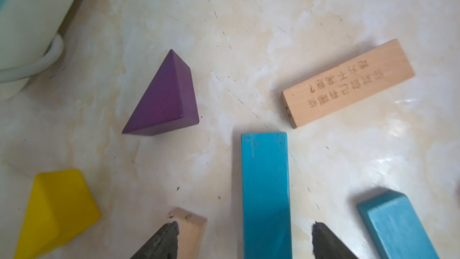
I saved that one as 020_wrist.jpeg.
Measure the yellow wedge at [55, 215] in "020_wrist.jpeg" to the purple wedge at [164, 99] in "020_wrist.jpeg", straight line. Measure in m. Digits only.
0.095
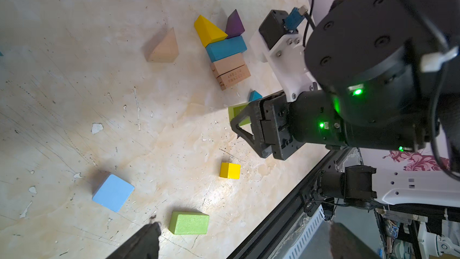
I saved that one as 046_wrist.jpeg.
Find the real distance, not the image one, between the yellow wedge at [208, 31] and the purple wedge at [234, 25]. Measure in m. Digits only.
0.070
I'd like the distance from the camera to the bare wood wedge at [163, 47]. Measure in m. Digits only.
0.261
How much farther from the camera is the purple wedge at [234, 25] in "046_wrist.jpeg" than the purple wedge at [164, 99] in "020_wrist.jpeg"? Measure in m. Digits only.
0.251
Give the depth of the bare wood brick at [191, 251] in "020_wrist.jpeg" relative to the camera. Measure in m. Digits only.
0.110
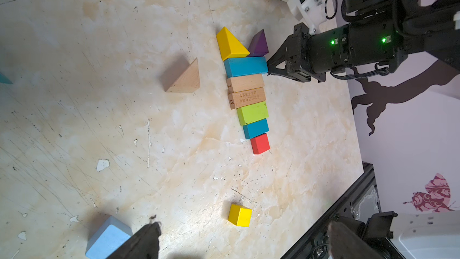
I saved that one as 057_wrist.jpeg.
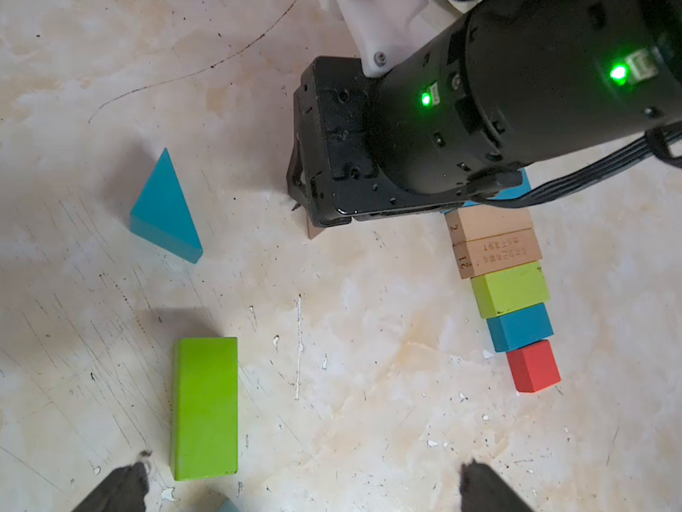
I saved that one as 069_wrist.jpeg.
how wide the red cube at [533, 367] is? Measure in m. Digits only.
0.034
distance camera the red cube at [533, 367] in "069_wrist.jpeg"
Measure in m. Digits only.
0.303
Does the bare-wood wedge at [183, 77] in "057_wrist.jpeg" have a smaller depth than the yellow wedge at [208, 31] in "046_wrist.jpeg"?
yes
